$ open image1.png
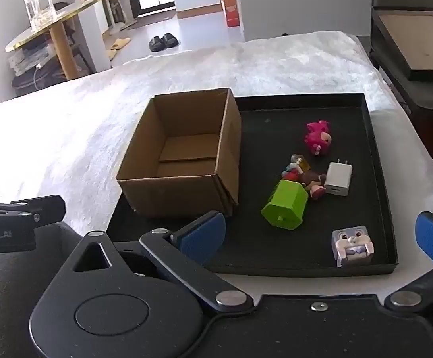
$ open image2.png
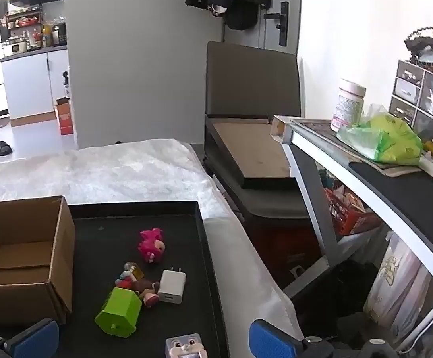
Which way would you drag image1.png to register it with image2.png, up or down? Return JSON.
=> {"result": "down"}
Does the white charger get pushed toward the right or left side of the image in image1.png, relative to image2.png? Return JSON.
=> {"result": "right"}
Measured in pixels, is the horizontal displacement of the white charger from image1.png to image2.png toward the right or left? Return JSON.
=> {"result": "left"}
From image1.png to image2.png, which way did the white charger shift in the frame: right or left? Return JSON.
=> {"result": "left"}
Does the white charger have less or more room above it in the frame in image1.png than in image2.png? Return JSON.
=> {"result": "less"}
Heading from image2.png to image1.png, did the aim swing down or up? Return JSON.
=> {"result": "down"}
